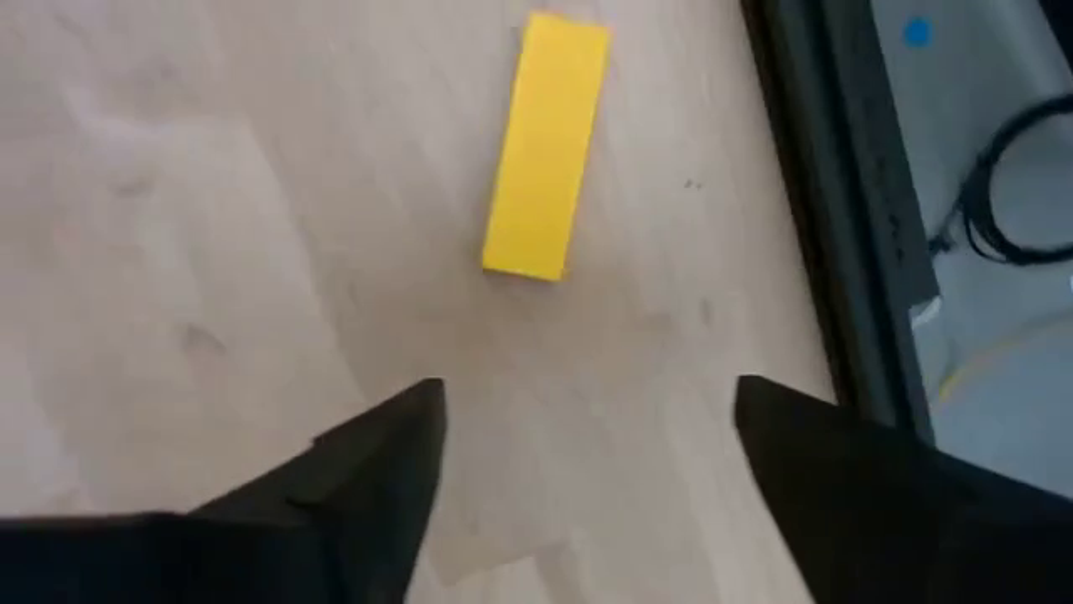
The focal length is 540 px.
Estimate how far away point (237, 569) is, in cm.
4.3
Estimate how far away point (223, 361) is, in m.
0.177
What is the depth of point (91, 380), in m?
0.173
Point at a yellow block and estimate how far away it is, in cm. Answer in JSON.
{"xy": [564, 47], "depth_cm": 16.0}
